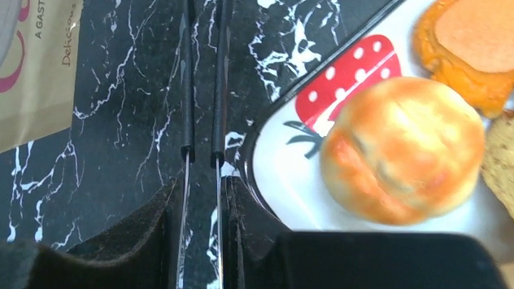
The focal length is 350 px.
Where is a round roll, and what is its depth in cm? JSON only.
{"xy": [402, 143], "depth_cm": 16.4}
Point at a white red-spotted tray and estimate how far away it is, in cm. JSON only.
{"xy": [376, 58], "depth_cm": 21.5}
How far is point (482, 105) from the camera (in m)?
0.179
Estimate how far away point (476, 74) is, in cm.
17.4
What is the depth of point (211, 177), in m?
0.253
